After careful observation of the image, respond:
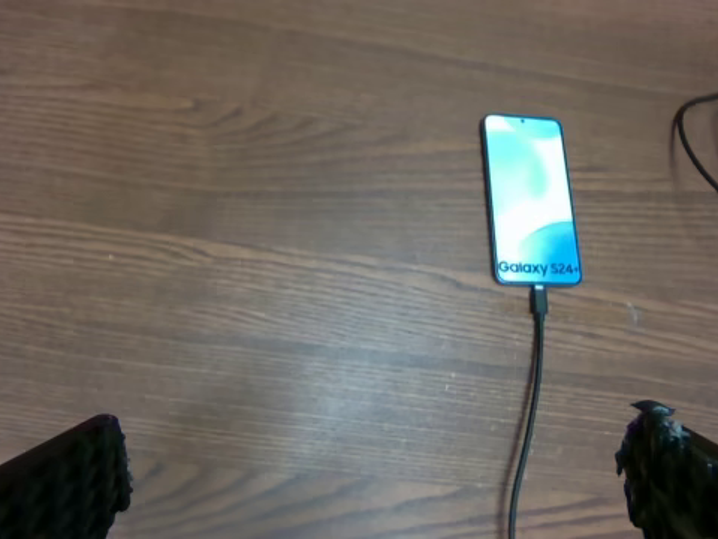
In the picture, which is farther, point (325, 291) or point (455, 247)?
point (455, 247)

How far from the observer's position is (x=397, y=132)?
0.43 meters

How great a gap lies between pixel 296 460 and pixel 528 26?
18.07 inches

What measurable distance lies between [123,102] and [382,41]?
23.6cm

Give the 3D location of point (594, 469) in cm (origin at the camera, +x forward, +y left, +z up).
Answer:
(36.7, -18.0, -15.3)

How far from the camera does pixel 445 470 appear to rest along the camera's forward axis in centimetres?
35.2

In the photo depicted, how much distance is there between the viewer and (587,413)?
0.38 metres

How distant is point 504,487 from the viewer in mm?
354

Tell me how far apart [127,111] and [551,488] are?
1.460ft

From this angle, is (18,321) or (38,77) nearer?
(18,321)

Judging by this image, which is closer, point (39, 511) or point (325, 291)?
point (39, 511)

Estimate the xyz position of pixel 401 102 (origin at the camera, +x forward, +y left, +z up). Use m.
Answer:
(0.437, -0.038, 0.150)

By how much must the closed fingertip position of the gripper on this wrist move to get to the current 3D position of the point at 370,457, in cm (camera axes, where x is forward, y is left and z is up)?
(25.2, -0.9, -10.1)

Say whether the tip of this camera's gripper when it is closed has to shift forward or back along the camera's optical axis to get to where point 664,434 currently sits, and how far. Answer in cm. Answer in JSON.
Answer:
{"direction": "back", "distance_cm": 1.7}

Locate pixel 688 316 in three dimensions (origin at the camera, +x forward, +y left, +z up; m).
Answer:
(0.416, -0.286, -0.041)

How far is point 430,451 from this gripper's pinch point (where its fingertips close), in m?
0.28

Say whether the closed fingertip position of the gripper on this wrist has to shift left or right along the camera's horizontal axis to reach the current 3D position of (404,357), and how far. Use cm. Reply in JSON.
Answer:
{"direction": "right", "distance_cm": 3.5}

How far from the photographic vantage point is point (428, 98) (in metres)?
0.44

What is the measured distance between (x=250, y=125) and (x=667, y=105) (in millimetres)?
410

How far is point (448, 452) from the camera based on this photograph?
1.167ft

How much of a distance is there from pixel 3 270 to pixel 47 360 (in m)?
0.07

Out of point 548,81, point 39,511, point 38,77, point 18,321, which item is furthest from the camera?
point 548,81

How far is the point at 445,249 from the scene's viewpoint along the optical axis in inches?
15.83

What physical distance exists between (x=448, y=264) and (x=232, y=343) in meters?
0.18

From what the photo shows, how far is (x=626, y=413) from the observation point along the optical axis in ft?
1.26

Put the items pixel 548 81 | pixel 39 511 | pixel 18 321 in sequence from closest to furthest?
pixel 39 511
pixel 18 321
pixel 548 81

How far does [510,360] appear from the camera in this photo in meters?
0.38
